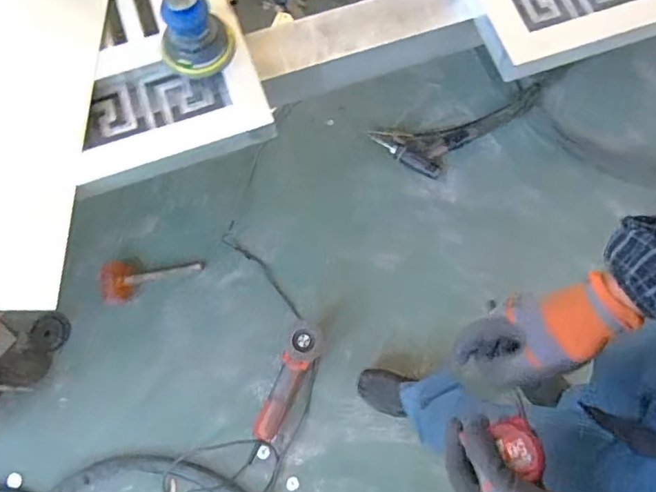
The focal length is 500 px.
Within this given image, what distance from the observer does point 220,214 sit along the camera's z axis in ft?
4.192

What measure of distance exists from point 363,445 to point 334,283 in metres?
0.383

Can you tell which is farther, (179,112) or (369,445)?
(369,445)

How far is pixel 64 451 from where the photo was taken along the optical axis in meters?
1.188

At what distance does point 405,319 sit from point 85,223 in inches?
32.82

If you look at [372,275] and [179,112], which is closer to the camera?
[179,112]

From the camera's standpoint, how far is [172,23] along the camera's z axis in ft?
2.397

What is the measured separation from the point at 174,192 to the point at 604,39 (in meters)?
0.988

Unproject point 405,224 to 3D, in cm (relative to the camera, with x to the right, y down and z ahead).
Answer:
(20.3, -5.7, 129.9)

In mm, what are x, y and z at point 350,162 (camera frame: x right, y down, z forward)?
(60, -224, 1327)

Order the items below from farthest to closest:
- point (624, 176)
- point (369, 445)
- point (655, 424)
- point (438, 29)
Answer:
point (624, 176), point (369, 445), point (438, 29), point (655, 424)

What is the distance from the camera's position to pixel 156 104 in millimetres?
818

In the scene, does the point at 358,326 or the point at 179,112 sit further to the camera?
the point at 358,326

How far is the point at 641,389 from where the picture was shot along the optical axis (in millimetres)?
541

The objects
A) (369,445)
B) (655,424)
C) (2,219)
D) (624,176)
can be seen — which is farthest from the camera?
(624,176)

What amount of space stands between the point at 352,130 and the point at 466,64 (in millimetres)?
365

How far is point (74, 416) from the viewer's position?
47.78 inches

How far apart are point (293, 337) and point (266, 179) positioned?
1.349ft

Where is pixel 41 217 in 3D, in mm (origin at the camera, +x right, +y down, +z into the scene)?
(-423, -44, 754)

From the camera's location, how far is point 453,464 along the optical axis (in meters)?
0.519

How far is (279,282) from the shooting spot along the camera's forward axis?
1279 mm

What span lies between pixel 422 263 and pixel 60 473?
971 mm

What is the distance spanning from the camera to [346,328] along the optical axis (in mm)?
1251
